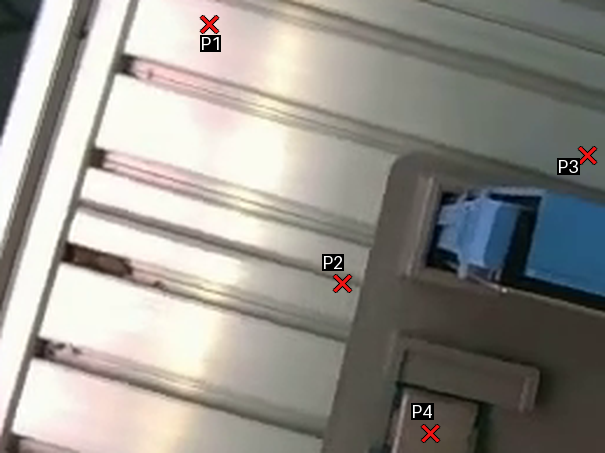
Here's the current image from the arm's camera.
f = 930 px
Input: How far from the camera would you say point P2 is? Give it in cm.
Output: 37.5 centimetres
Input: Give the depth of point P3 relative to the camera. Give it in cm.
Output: 36.9 centimetres
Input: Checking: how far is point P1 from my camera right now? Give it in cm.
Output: 38.0 centimetres
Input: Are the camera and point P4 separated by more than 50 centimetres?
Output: no
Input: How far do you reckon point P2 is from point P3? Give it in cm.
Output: 11.3 centimetres
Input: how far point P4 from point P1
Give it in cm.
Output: 18.6 centimetres
